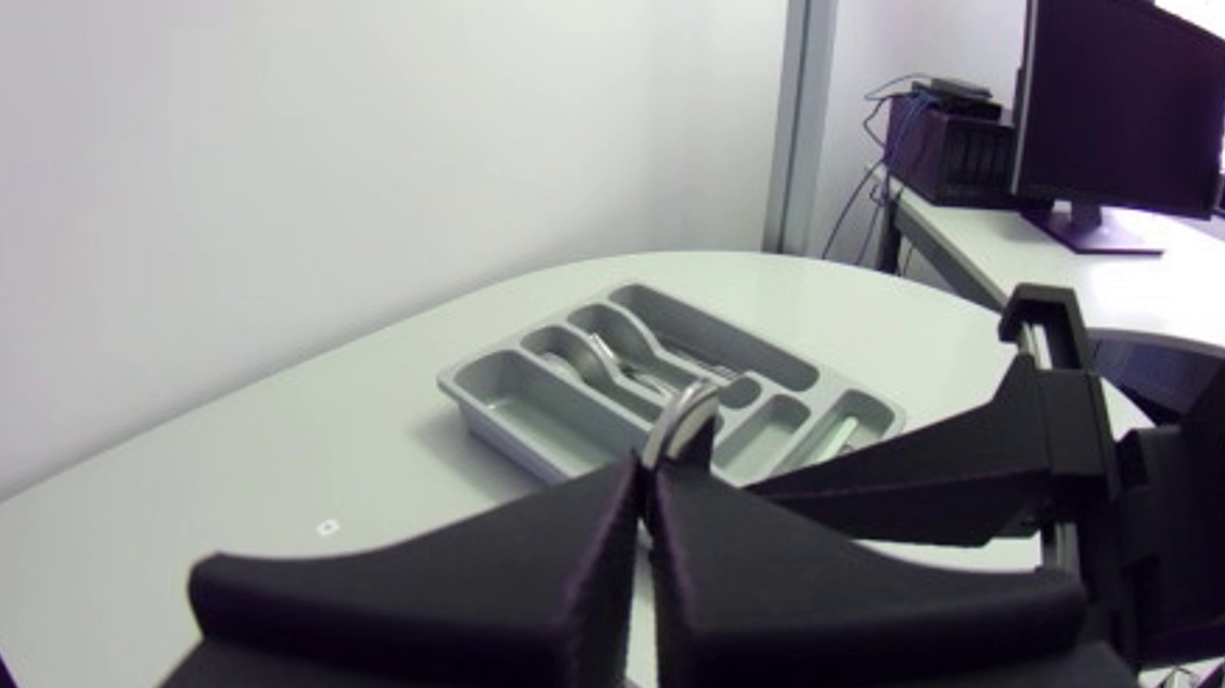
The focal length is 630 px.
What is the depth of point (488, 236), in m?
0.846
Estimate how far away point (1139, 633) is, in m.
0.088
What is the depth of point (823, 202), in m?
1.514
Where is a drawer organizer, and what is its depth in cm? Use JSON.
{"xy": [563, 392], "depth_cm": 57.5}
